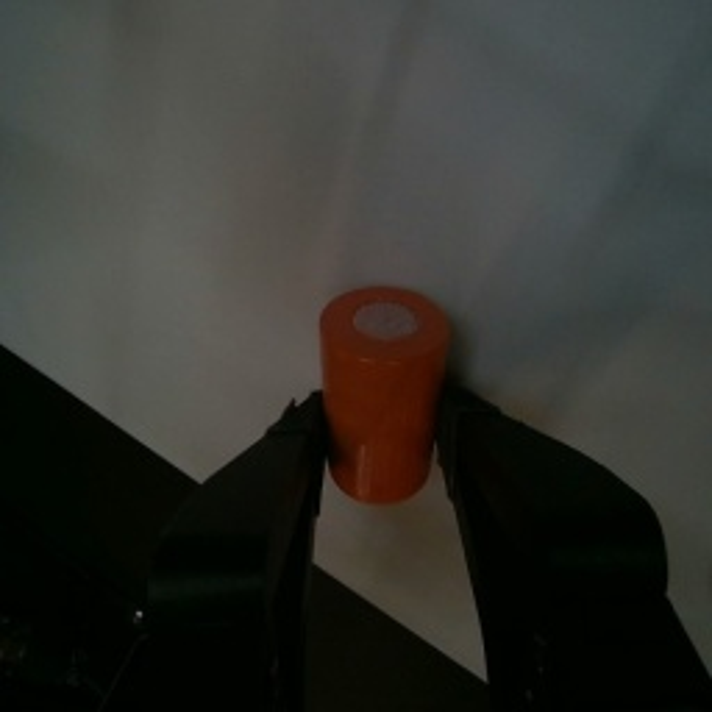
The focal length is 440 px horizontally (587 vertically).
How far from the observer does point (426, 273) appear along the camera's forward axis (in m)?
0.135

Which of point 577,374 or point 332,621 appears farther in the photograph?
point 332,621

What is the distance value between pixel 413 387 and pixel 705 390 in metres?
0.085

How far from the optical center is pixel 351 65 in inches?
4.83

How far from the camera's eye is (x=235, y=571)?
0.232 feet

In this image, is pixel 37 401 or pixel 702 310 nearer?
pixel 702 310

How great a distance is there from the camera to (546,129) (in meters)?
0.114

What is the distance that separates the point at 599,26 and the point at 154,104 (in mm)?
132

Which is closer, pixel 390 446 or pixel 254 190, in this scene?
pixel 390 446

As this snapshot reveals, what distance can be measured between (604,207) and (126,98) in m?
0.151

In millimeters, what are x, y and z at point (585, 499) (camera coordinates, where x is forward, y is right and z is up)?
(77, 41, -19)

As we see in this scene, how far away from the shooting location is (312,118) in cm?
13.0

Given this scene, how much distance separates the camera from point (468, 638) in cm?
17.5

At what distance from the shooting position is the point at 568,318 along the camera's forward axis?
0.127 metres

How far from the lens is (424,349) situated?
0.114 meters

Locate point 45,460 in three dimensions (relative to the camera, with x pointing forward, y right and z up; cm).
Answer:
(22.4, -16.0, -4.0)

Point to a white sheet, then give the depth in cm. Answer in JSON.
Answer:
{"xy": [529, 168], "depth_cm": 11.8}

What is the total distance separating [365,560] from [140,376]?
11.1 cm
